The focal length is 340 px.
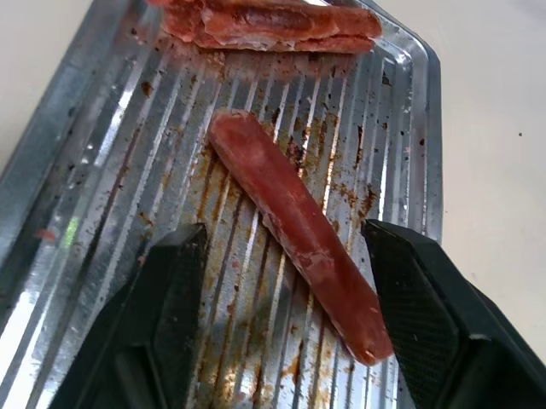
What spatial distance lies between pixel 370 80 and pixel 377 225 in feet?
0.275

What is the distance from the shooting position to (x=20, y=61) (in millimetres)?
102

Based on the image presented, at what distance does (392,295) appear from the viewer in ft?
0.312

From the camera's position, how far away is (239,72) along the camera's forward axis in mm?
130

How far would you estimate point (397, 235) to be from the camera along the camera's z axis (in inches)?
3.60

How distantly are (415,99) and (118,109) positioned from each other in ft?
0.464

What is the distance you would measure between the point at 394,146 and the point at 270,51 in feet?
0.235

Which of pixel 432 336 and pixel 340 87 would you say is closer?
pixel 432 336

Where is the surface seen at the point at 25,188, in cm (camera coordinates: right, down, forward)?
(-6.1, -0.4, 8.4)

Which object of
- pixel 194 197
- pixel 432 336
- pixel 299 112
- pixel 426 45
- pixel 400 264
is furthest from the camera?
pixel 426 45

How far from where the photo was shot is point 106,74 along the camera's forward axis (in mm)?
103

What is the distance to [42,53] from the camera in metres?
0.106

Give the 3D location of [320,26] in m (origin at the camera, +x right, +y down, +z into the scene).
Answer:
(0.021, -0.072, 0.137)

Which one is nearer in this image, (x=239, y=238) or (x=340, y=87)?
(x=239, y=238)

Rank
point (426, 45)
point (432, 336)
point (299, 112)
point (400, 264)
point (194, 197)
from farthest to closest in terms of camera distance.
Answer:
1. point (426, 45)
2. point (299, 112)
3. point (194, 197)
4. point (400, 264)
5. point (432, 336)

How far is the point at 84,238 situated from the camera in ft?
0.304

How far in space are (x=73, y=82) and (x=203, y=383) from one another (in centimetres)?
9.5

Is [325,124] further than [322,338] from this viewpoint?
Yes

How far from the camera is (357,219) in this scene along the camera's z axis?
0.139 m

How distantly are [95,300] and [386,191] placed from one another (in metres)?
0.120

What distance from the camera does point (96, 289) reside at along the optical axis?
0.296 ft

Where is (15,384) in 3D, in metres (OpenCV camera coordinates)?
(-0.059, 0.043, 0.079)

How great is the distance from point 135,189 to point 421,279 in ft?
0.266
